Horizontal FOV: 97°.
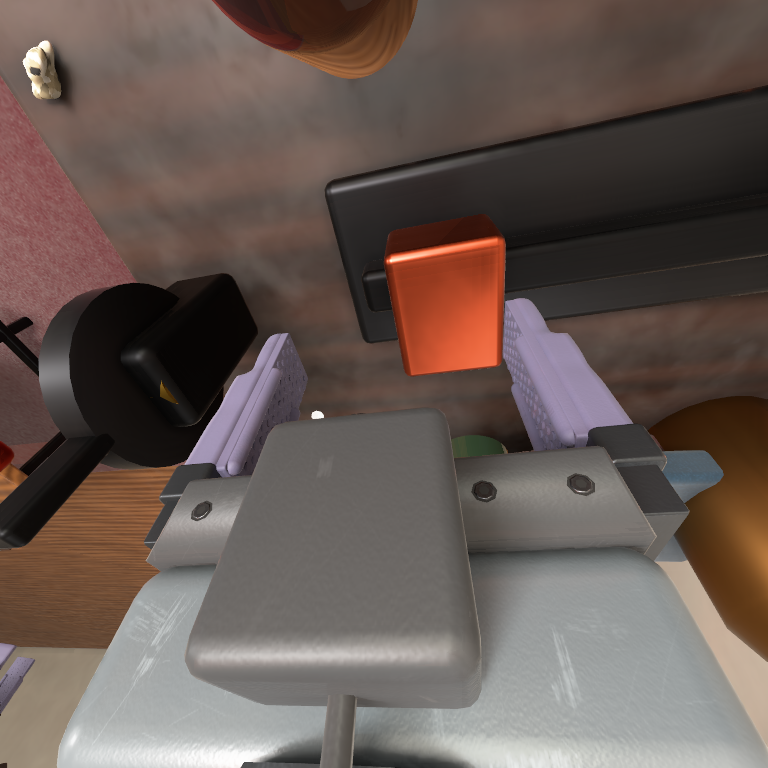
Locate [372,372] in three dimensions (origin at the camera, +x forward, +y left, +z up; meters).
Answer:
(0.337, 0.011, 0.011)

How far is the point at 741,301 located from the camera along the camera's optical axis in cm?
27.0

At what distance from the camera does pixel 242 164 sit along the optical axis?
9.11 inches

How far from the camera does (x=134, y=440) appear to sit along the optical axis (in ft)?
0.556

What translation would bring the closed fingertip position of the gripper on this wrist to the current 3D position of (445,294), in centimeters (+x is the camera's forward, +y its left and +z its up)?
(1.9, -2.6, 2.8)

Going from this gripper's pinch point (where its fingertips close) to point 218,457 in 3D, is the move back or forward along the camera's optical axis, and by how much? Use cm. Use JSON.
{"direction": "back", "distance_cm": 5.6}

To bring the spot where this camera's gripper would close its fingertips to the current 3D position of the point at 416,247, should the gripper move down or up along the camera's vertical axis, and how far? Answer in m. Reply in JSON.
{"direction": "up", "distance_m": 0.049}

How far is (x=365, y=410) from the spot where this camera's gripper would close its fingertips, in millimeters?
220

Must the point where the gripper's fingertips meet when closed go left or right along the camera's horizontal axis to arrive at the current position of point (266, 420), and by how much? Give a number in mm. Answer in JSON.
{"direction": "left", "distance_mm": 49}

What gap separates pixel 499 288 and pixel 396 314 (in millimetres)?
55

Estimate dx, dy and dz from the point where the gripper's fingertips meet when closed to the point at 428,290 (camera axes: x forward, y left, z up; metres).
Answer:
(0.018, -0.017, 0.029)

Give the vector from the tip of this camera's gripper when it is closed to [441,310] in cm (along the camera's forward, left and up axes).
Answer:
(2.5, -2.5, 2.1)

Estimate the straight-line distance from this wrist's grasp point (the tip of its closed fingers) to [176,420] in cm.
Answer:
13.3

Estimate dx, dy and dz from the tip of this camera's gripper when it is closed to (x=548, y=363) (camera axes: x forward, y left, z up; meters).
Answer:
(-0.050, -0.046, -0.012)

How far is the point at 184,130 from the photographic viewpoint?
0.221 metres

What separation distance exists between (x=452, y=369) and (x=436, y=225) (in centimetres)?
8.3

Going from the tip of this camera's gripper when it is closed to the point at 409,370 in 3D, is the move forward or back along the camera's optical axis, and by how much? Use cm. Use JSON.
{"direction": "forward", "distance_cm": 5.2}

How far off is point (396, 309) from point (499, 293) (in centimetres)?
5.4

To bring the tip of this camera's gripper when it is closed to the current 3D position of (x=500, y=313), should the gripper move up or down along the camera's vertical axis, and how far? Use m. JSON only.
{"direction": "up", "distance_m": 0.019}

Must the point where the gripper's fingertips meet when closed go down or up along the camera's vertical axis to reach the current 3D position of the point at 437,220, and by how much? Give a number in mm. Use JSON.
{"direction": "up", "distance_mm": 94}
